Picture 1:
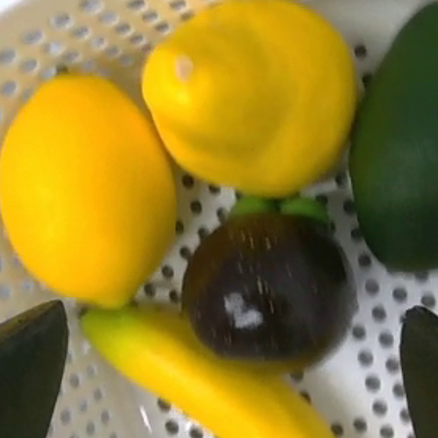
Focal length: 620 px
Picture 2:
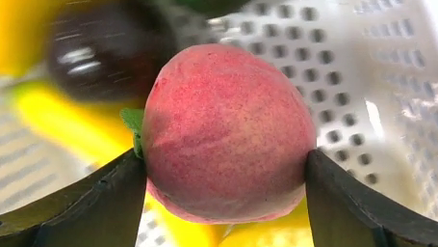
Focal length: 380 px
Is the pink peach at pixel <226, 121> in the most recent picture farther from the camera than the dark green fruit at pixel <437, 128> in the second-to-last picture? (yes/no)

no

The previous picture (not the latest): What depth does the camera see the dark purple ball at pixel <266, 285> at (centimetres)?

about 21.7 cm

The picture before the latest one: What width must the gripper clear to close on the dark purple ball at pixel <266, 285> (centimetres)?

about 6.3 cm

